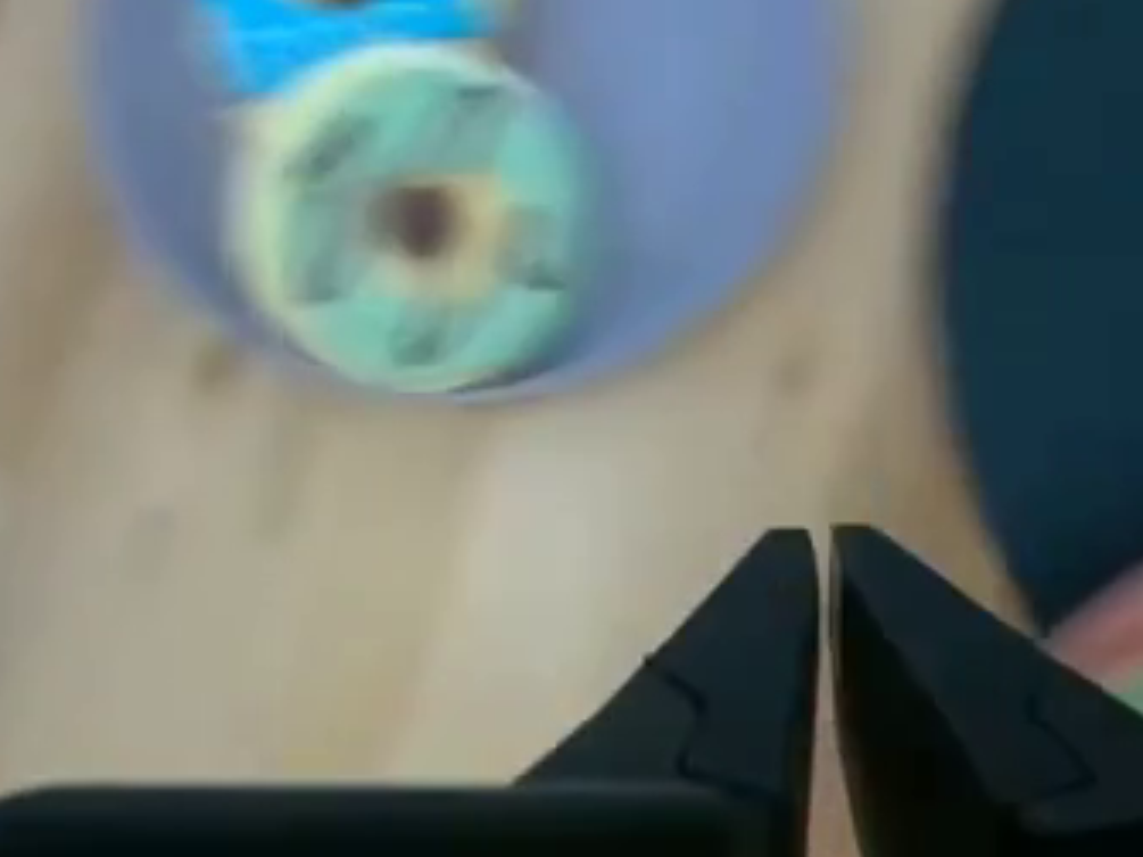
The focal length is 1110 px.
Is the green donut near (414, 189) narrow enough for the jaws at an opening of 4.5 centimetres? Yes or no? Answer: no
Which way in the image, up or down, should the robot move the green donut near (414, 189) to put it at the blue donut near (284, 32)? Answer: up
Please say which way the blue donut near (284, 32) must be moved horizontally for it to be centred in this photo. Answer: right
